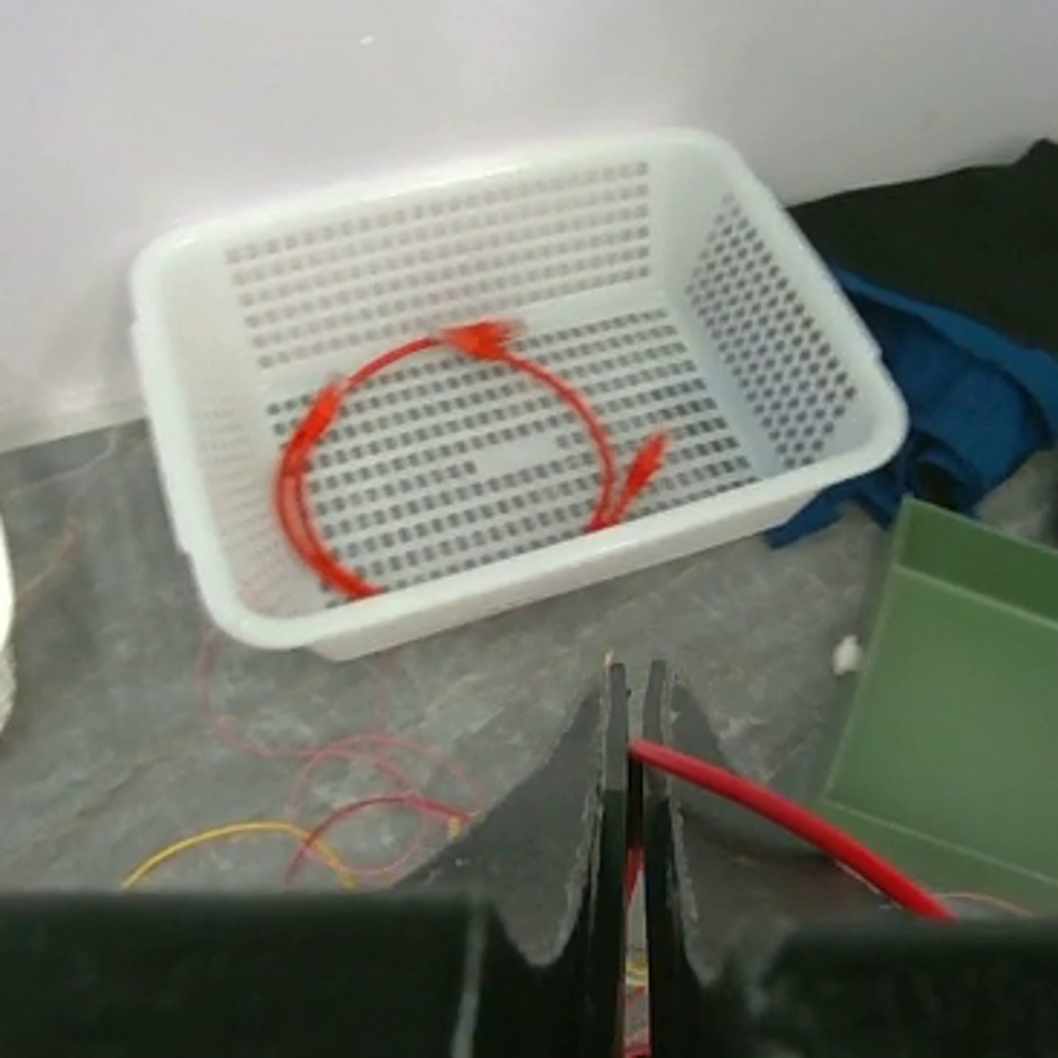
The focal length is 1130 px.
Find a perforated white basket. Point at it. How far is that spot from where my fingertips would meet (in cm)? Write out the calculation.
Where the fingertips would meet: at (640, 693), depth ≈ 14.9 cm
Perforated white basket: at (647, 260), depth ≈ 72.3 cm
Ahead = object depth − fingertip depth = 72.3 − 14.9 = 57.4 cm
Right of the fingertips ≈ -0.2 cm
Down from the fingertips ≈ -20.5 cm
Total distance = √(ahead² + right² + down²) = √(57.4² + (-0.2)² + (-20.5)²) = 61.0 cm
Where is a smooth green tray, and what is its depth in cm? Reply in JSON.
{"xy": [1045, 733], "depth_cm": 61.1}
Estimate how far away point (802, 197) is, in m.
0.779
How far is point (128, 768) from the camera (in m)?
0.546
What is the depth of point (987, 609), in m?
0.648
